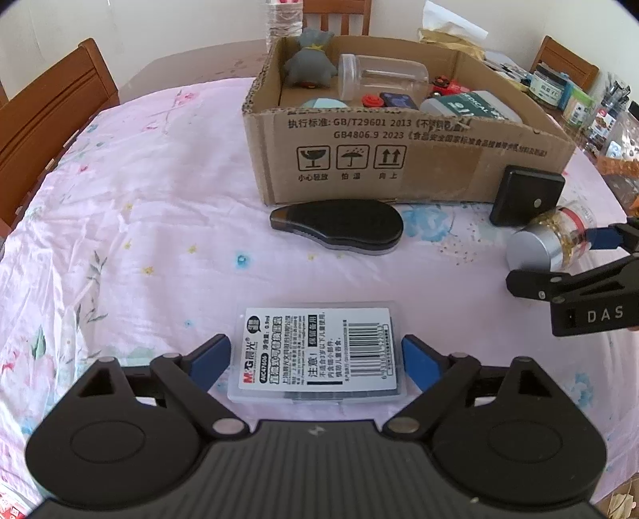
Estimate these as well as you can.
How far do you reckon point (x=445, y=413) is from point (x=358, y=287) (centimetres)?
About 11.3 centimeters, straight-line.
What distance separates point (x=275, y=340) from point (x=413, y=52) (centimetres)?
Straight line: 38.6 centimeters.
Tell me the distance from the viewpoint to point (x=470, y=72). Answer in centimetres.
Around 28.6 centimeters.
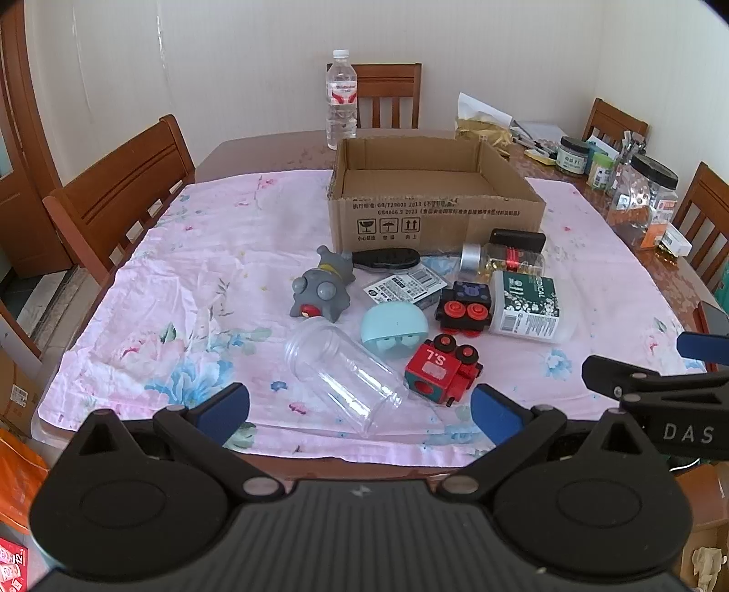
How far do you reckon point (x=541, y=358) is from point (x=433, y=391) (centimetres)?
About 12.0 centimeters, straight-line.
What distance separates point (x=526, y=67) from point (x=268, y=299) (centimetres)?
Straight line: 158.8 centimeters.
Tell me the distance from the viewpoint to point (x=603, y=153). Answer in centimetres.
Around 56.6 centimeters.
